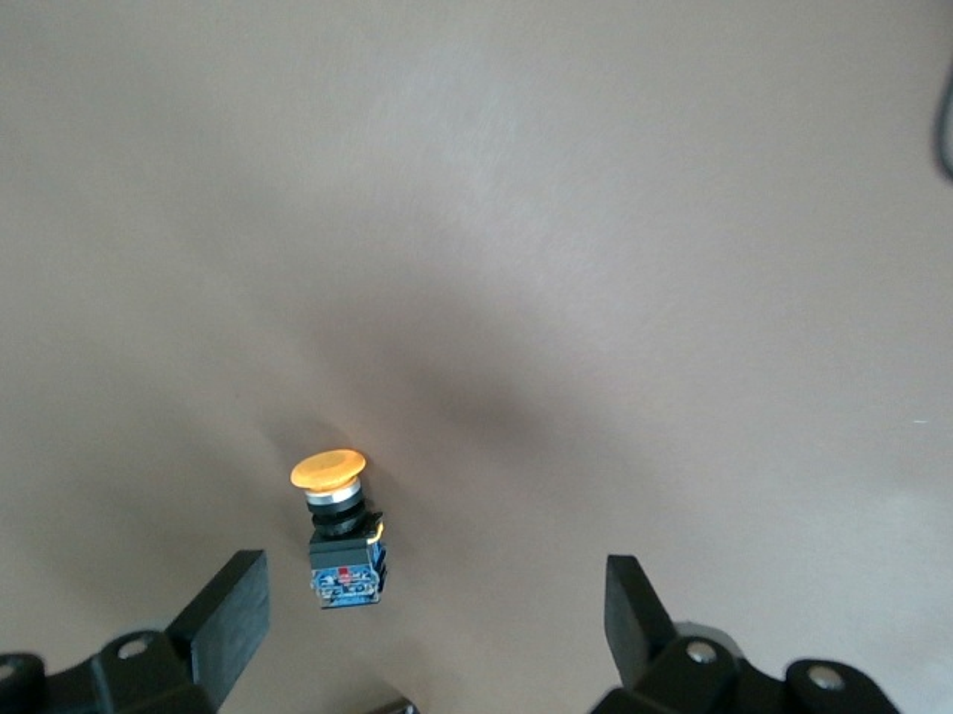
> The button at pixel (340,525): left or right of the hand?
left
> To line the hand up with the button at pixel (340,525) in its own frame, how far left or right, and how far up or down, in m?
left 0.062 meters and down 0.045 meters
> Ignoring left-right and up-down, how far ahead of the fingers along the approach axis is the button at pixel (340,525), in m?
0.137 meters
